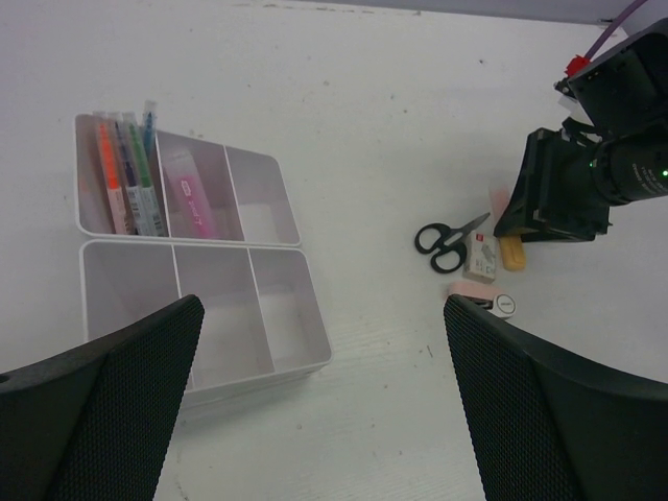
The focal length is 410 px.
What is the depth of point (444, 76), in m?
0.580
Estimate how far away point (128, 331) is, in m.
0.107
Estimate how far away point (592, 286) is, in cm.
48.2
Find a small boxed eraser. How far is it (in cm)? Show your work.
Location: (481, 245)
Opposite edges: (478, 280), (483, 235)
Size in the image = √((483 − 478)² + (280 − 235)²) = 45 px
True size ≈ 5.2 cm
Distance = focal length × true size ÷ size in the image = 410 × 5.2 ÷ 45 = 47.4 cm
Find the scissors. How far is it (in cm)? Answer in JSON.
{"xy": [455, 245], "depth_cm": 45.2}
